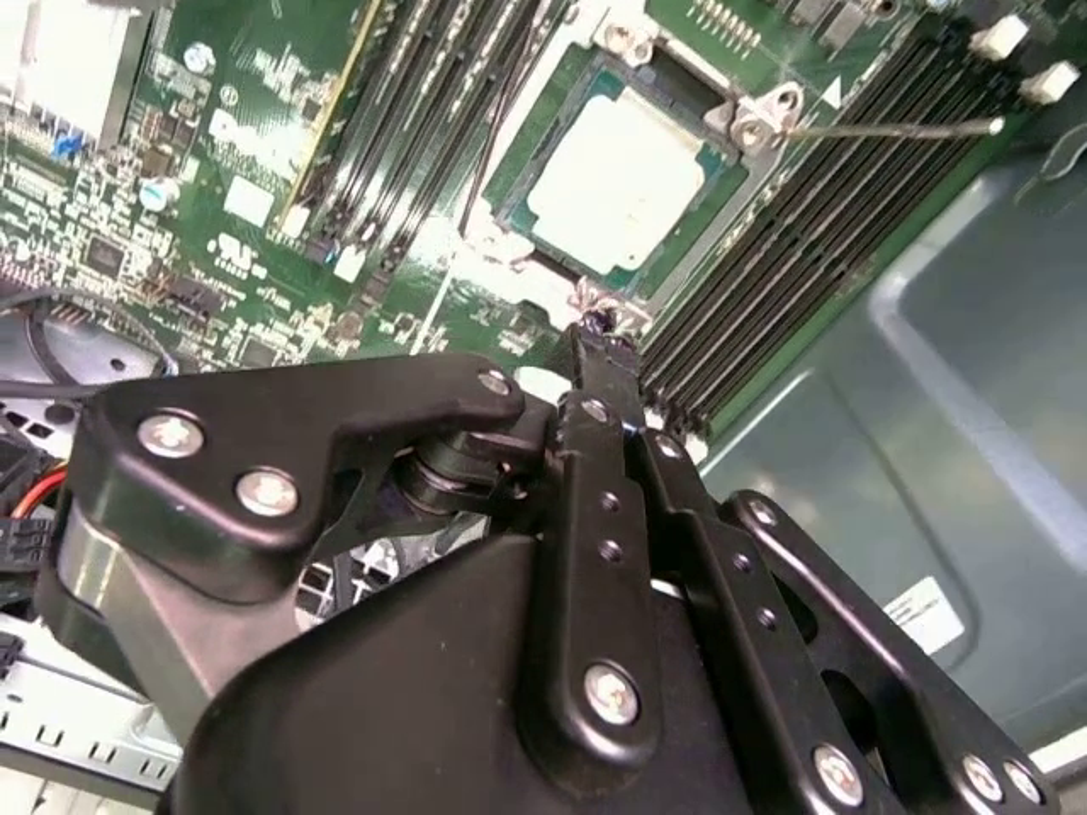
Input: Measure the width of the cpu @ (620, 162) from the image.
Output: About 4.2 centimeters, judging by the image.
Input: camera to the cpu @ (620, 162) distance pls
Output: 19.7 centimeters.
